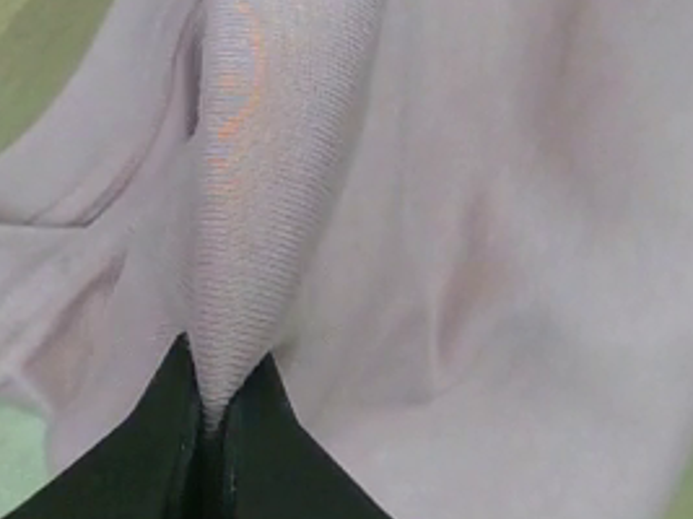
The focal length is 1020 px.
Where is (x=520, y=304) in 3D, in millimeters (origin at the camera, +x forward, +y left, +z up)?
(243, -40, -11)

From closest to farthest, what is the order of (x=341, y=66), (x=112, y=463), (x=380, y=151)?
(x=112, y=463)
(x=341, y=66)
(x=380, y=151)

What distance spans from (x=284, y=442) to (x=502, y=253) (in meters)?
0.150

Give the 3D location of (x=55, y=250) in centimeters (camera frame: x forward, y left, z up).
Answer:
(26.0, 7.6, 0.2)

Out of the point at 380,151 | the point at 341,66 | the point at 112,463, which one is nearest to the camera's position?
the point at 112,463

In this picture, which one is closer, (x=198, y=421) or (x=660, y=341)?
(x=198, y=421)

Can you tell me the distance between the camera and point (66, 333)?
0.850 ft

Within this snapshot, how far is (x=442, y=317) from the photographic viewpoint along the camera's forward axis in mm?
245

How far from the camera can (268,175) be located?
124 mm

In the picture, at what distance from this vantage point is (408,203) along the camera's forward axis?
243mm

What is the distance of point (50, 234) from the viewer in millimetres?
260

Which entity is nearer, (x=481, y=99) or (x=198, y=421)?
(x=198, y=421)

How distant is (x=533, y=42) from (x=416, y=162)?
0.041 m

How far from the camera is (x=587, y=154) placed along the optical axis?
24.4cm

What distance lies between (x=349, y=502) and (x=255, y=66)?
0.195 ft

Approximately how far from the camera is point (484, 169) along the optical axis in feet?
0.805

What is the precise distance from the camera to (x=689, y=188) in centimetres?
24.3

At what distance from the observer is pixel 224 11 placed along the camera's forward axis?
125mm

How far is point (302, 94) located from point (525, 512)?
5.95 inches

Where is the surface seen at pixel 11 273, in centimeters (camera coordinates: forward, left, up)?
(26.1, 8.8, -0.4)

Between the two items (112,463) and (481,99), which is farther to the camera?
(481,99)

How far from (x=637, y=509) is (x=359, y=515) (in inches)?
7.15

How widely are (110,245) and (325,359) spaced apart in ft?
0.213
